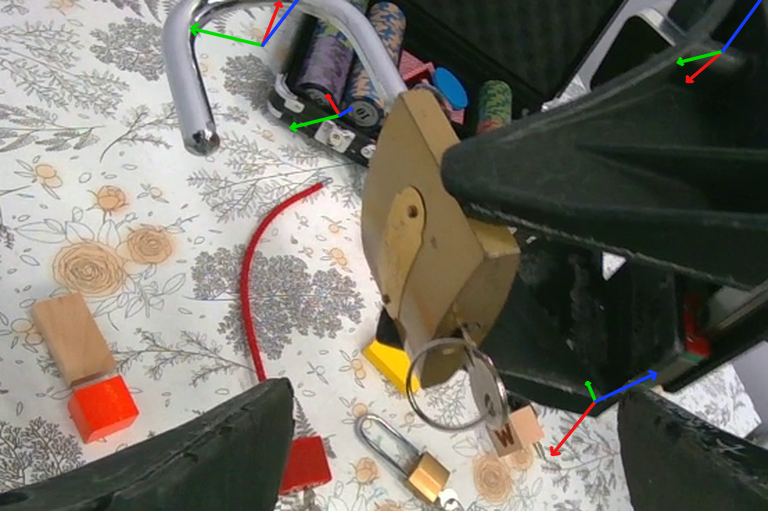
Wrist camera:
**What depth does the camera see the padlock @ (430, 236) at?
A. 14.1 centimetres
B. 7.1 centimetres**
A

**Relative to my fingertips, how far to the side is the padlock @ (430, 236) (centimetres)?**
0.5 centimetres to the left

